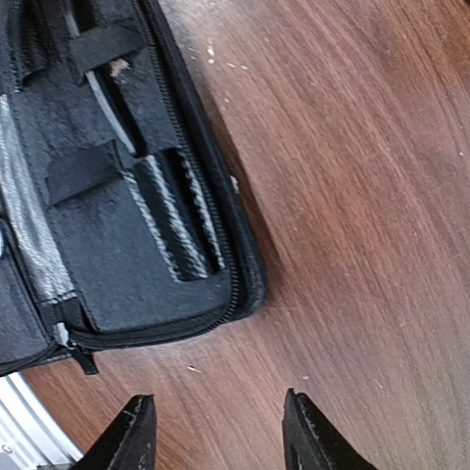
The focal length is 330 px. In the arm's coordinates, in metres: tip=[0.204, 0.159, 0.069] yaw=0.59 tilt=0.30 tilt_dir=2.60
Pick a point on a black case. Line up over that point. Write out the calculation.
Black case: pixel (131, 247)
Where the gripper would land: (235, 328)
Offset right in the picture ≈ -0.046 m
Offset up in the picture ≈ 0.041 m
Picture right, in the arm's axes = (cos(yaw), sin(yaw)) = (cos(0.59), sin(0.59)) = (0.831, 0.556)
Picture up, in the arm's axes = (-sin(yaw), cos(yaw)) = (-0.556, 0.831)
Move = offset right × picture right + offset up × picture up = -0.046 × (0.831, 0.556) + 0.041 × (-0.556, 0.831) = (-0.061, 0.008) m
Goal = tip + move = (0.204, 0.159) + (-0.061, 0.008) = (0.143, 0.167) m
Distance to move = √((-0.061)² + 0.008²) = 0.062 m
Lined up before moving (within 0.02 m)? 0.062 ≥ 0.02, so no
